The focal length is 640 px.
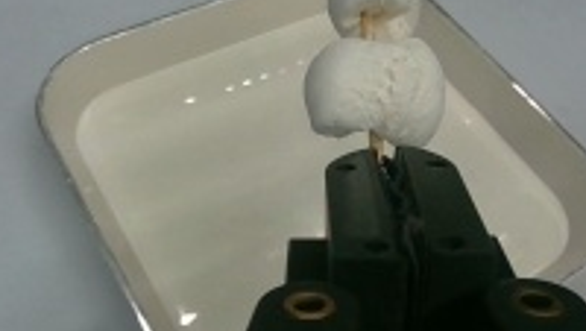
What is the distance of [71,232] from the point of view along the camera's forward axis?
7.94 inches

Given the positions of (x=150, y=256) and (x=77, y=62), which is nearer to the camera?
(x=150, y=256)

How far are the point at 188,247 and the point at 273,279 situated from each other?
0.094 ft

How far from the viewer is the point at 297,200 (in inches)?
8.35

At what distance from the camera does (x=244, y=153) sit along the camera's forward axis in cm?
22.2

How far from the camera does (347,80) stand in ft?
0.312

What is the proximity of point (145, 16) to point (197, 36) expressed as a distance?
0.032 m

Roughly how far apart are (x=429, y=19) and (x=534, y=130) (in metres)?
0.062

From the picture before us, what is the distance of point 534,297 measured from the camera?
72mm

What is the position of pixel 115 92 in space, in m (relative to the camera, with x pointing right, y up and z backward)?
(-0.063, 0.026, -0.232)

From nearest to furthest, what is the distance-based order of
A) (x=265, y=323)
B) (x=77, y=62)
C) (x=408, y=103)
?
(x=265, y=323) → (x=408, y=103) → (x=77, y=62)

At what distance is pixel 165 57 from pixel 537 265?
0.493 ft

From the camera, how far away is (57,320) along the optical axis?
18.5 centimetres

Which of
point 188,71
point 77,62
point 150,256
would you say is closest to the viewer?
point 150,256

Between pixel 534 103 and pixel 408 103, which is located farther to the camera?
pixel 534 103

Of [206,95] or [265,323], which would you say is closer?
[265,323]

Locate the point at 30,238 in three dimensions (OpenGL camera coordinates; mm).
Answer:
(-81, -23, -199)

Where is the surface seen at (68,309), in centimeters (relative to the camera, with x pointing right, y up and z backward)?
(-6.5, -4.2, -18.7)

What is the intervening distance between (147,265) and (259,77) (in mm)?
85

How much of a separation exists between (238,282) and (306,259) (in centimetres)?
10.9

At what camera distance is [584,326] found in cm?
6.6

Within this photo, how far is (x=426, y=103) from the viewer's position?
0.097 metres

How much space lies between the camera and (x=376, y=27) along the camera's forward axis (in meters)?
0.102
